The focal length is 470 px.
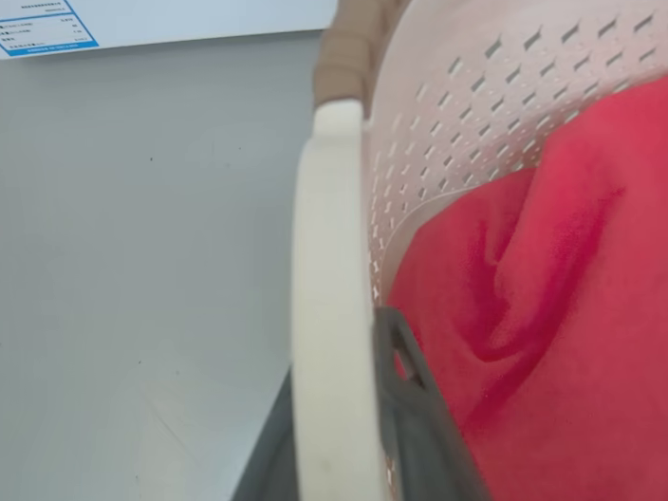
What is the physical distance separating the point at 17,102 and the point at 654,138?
1.637 feet

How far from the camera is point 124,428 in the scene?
0.357m

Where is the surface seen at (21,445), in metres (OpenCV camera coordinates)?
(-0.237, 0.148, 0.351)

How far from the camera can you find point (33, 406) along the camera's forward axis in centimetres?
36.1

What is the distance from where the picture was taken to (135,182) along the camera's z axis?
41.9cm

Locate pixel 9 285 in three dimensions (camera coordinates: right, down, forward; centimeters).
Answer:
(-26.4, 2.9, 39.3)

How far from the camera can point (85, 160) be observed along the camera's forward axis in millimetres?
426

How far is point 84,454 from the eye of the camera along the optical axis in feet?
1.148

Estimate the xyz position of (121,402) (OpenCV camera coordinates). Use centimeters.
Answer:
(-16.5, 11.9, 36.4)

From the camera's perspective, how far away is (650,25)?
164 mm

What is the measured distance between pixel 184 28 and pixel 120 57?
77mm

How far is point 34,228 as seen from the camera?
1.342ft

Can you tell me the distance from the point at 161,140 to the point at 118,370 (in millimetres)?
202

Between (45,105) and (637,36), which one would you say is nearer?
(637,36)

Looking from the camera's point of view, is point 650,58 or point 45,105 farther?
point 45,105

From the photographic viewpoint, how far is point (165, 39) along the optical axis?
1.410ft

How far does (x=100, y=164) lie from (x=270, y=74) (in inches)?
6.78

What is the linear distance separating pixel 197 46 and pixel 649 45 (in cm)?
38.9

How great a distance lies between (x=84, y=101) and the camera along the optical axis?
0.442 meters

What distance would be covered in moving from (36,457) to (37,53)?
1.124 feet
